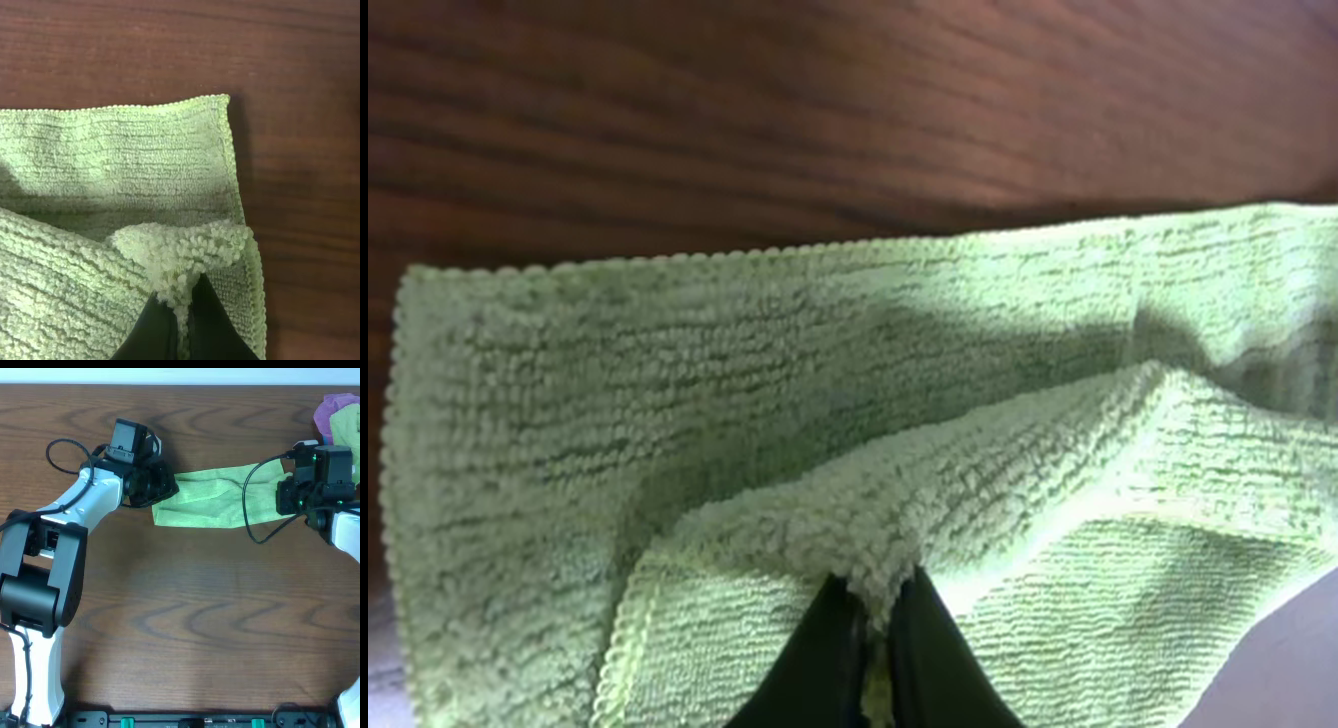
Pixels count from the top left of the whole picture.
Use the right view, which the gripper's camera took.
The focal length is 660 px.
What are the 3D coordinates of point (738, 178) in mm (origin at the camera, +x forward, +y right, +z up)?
(104, -18, 29)

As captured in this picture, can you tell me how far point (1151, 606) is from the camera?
0.182 metres

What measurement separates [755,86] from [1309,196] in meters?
0.217

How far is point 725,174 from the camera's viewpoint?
10.3cm

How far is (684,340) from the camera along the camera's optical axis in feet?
0.335

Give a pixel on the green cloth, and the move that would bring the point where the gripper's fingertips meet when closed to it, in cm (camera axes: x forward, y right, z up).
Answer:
[825,384], offset (2.4, -0.7, 3.0)

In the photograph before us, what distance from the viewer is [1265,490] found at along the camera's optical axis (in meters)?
0.165

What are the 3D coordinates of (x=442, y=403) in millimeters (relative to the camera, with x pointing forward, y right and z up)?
(85, -53, -5)

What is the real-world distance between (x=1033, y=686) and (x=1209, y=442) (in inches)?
2.96

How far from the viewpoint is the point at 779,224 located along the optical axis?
0.360 feet

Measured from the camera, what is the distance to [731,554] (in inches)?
3.85

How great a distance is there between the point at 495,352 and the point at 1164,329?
0.164m

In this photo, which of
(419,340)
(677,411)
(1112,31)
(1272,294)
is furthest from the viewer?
(1272,294)

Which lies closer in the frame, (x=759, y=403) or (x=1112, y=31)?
(x=759, y=403)

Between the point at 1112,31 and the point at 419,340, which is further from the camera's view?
the point at 1112,31

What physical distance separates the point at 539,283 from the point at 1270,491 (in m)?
0.174

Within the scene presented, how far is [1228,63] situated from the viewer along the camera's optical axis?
18.1 cm

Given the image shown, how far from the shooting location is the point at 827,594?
81 millimetres
